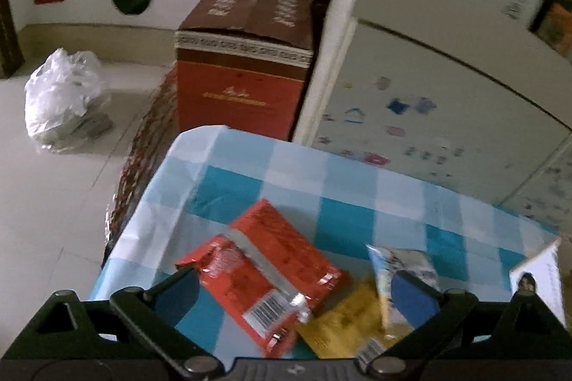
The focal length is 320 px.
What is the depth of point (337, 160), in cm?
32.4
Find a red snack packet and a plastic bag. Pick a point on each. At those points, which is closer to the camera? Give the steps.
Red snack packet: pixel (268, 278), depth ≈ 21.2 cm
Plastic bag: pixel (66, 99), depth ≈ 48.6 cm
Comparison: 21.2 < 48.6
Closer to the camera: red snack packet
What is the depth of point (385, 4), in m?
0.20
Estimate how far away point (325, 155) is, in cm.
32.4
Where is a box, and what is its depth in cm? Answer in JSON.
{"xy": [244, 45], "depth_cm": 42.0}
